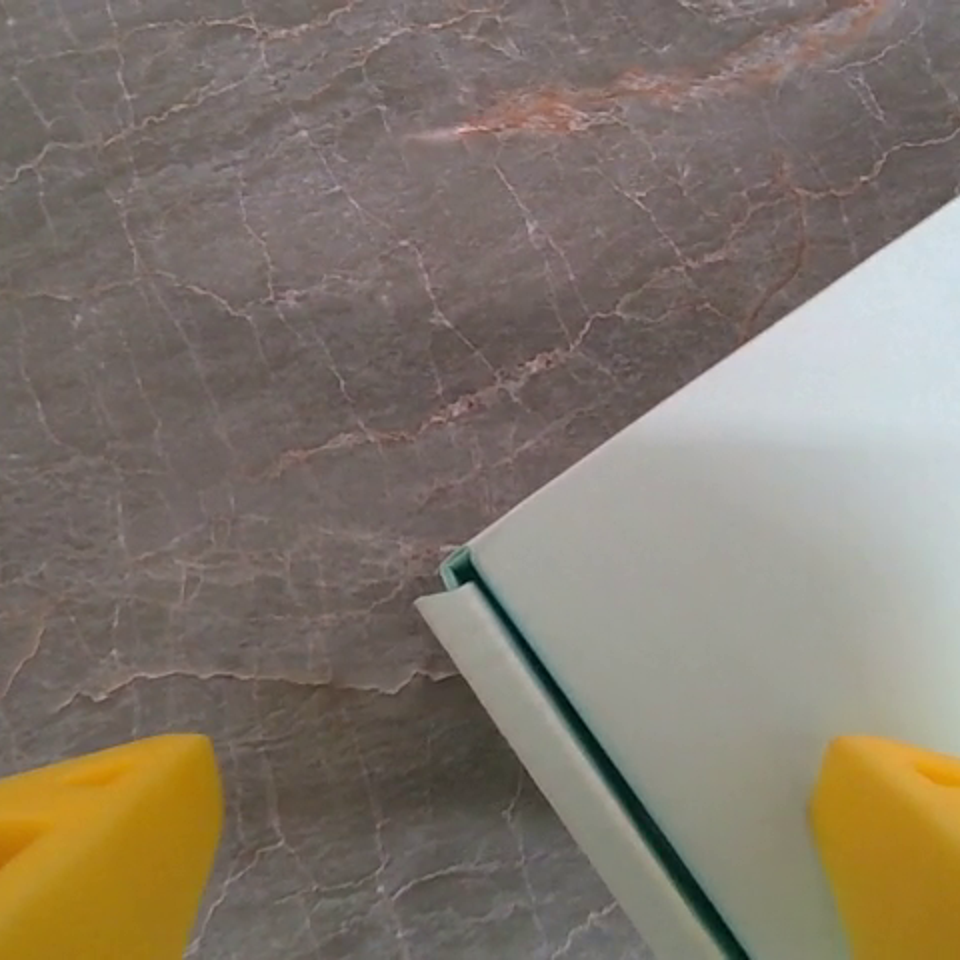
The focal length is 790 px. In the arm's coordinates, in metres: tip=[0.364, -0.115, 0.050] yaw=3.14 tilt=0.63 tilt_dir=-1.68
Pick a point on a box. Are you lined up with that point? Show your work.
Box: at (879, 501)
Spot straight below the gripper: (514, 762)
Offset right in the image ≈ 0.047 m
Offset up in the image ≈ 0.032 m
Image right, in the arm's axes = (cos(yaw), sin(yaw)) = (cos(3.14), sin(3.14)) = (-1.000, 0.002)
Image up, in the arm's axes = (-sin(yaw), cos(yaw)) = (-0.002, -1.000)
Move = offset right × image right + offset up × image up = 0.047 × (-1.000, 0.002) + 0.032 × (-0.002, -1.000) = (-0.047, -0.032) m
Goal = tip + move = (0.364, -0.115) + (-0.047, -0.032) = (0.317, -0.147) m
Distance to move = √((-0.047)² + (-0.032)²) = 0.057 m
Lined up (within 0.02 m)? 0.057 ≥ 0.02, so no
